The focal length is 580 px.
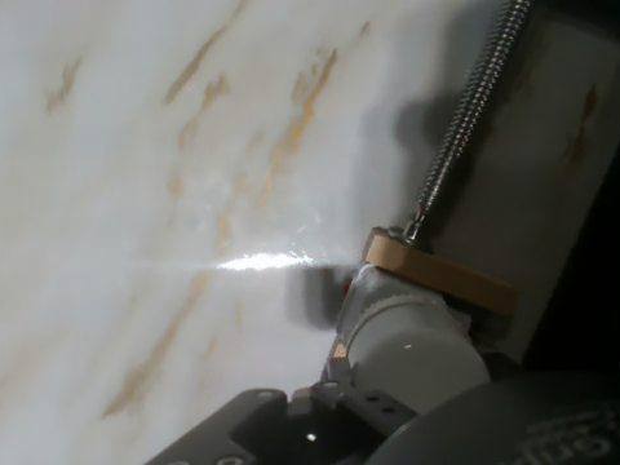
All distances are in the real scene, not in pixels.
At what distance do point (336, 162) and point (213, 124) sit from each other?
0.067 m

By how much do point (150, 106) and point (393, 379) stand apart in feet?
0.642

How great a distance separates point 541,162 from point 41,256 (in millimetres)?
267

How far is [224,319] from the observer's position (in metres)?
0.311

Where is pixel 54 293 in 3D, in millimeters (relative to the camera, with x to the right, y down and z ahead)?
(-136, 33, 313)

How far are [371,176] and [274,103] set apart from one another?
0.206ft

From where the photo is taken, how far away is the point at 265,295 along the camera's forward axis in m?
0.310

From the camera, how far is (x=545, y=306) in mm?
307

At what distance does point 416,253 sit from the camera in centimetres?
27.9

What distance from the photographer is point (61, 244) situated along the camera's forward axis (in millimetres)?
311

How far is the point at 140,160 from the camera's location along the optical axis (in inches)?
12.10

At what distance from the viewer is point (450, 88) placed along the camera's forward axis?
301mm

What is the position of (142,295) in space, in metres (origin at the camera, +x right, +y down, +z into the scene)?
(-0.089, 0.033, 0.311)

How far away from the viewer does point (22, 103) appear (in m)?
0.308

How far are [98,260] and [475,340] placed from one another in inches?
8.04

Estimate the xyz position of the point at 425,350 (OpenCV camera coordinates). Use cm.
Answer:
(3.8, 3.9, 19.3)

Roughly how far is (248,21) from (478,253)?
16.9 cm

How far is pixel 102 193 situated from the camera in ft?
1.014
